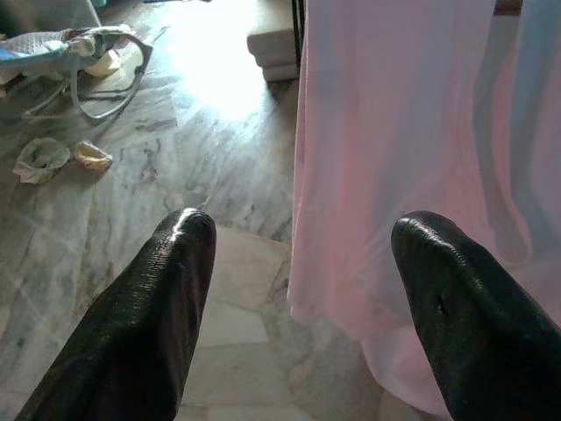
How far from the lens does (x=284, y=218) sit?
97.1 centimetres

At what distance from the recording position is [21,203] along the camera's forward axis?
113.8 cm

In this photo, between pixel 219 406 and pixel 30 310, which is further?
pixel 30 310

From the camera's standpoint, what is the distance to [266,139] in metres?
1.203

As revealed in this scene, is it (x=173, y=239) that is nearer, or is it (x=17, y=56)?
(x=173, y=239)

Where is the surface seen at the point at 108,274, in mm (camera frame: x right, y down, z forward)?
(-460, 165, 926)

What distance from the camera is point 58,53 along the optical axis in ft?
3.986

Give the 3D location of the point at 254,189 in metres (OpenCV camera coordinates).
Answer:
(-0.087, -0.065, 1.057)

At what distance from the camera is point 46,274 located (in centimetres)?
94.7

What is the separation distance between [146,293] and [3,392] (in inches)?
39.89

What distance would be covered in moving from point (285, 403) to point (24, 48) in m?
1.556

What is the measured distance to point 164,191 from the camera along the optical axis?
1.097 meters

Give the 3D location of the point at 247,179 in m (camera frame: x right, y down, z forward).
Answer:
(-0.111, -0.096, 1.088)

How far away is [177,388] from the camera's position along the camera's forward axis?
0.229 feet

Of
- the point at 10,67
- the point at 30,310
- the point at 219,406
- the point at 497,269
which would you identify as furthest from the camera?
the point at 10,67

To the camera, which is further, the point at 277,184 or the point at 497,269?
the point at 277,184

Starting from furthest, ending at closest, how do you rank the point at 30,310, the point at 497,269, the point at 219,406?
the point at 30,310
the point at 219,406
the point at 497,269

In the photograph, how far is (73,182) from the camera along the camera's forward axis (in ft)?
3.847

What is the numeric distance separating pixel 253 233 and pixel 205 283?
2.829ft

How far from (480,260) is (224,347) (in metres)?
0.781

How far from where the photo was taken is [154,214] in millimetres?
1038

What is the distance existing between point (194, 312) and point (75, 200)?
121.9 cm

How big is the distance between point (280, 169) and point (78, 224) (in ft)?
2.050
